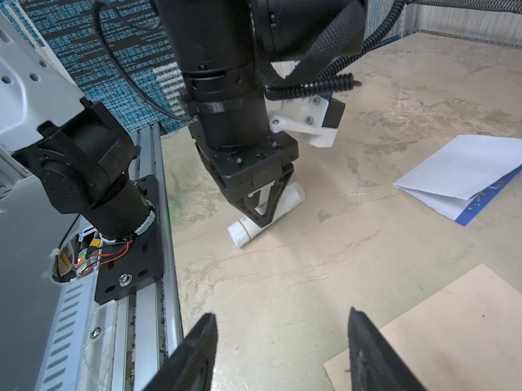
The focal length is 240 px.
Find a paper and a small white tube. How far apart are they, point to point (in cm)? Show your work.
Paper: at (478, 162), depth ≈ 27.1 cm
Small white tube: at (242, 230), depth ≈ 26.7 cm
Difference in the image plane ≈ 27.1 cm
Depth difference = 27.1 − 26.7 = 0.4 cm
Total distance = √(difference in the image plane² + depth difference²) = √(27.1² + 0.4²) = 27.1 cm
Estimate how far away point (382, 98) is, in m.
0.448
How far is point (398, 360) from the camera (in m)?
0.070
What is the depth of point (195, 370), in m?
0.072
